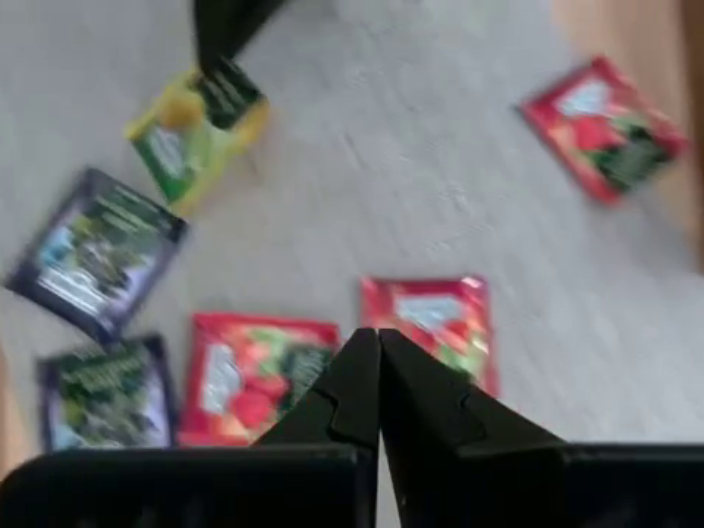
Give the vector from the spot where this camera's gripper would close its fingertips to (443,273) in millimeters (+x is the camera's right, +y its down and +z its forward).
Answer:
(43, -14, 149)

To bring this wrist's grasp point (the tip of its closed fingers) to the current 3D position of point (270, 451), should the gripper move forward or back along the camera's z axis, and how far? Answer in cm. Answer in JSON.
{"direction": "back", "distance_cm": 7.5}

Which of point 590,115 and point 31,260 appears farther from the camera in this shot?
point 590,115

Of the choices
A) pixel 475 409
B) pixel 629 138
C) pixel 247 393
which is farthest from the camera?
pixel 629 138

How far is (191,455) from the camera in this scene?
0.034 metres

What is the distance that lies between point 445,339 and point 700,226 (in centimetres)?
16.5

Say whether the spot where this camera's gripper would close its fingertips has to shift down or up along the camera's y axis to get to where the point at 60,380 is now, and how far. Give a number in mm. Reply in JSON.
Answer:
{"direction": "down", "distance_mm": 40}

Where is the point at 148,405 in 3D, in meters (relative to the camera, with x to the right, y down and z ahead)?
(-0.101, 0.070, 0.230)

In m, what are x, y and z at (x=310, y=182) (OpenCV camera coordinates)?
(-0.024, -0.045, 0.264)

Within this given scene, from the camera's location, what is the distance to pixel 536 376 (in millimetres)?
250

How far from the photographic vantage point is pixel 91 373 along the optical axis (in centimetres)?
23.2

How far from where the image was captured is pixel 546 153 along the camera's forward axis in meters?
0.280

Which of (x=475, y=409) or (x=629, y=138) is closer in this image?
(x=475, y=409)

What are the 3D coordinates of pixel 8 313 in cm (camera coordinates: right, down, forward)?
(-17.8, 2.5, 23.6)

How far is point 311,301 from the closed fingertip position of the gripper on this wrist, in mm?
143

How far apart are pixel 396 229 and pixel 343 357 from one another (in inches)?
7.09

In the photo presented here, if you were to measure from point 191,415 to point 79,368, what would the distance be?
0.062 meters

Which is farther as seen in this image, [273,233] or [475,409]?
[273,233]

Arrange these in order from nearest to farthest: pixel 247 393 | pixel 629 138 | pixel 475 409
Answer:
pixel 475 409 → pixel 247 393 → pixel 629 138

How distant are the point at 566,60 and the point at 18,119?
32.5 centimetres

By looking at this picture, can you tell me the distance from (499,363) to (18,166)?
28.1 centimetres

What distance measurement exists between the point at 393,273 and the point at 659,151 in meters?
0.175

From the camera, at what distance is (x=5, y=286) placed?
0.237 metres

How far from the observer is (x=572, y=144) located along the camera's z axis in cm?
28.1

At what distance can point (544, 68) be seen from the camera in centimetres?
29.3

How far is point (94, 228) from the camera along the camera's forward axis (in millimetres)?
248

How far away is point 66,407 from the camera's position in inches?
8.95
